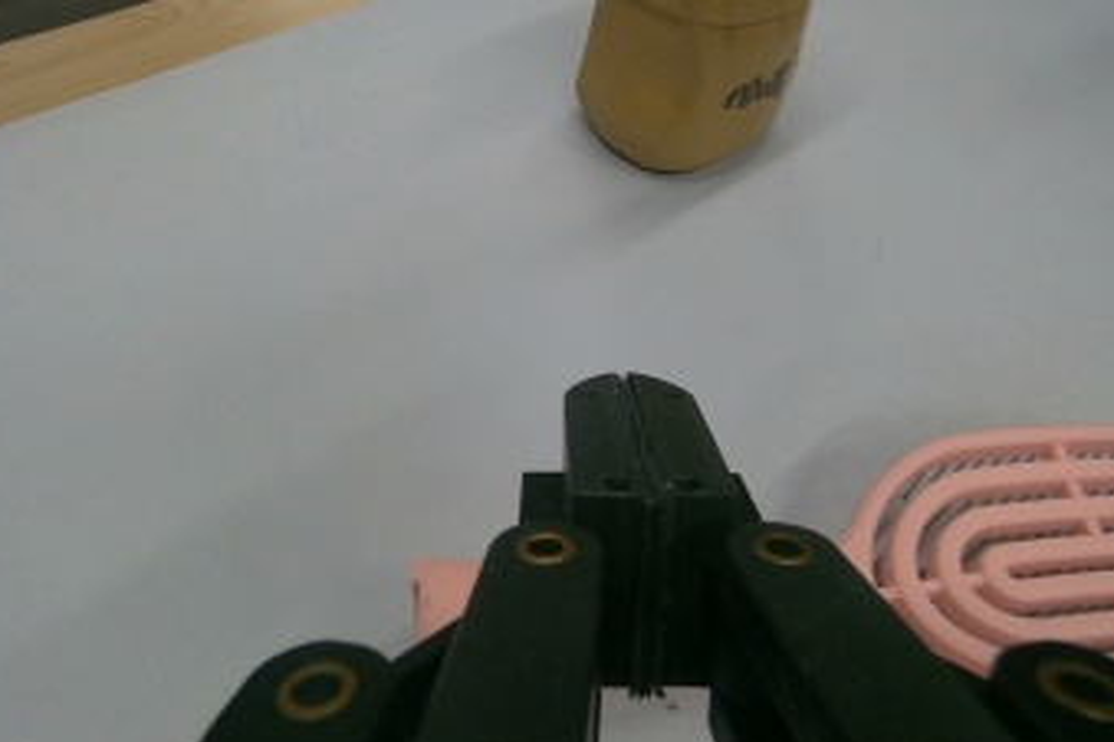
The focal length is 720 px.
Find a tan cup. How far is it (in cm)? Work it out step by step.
Pixel: (685, 73)
Opposite edges: (580, 85), (787, 85)
Span in pixels = 787 - 580 = 207 px
Actual span ~ 7.7 cm
Depth = focal length * actual span / span in pixels = 720 * 7.7 / 207 = 26.8 cm
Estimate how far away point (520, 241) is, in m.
0.257
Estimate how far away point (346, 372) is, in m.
0.222
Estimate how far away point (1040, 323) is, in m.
0.247
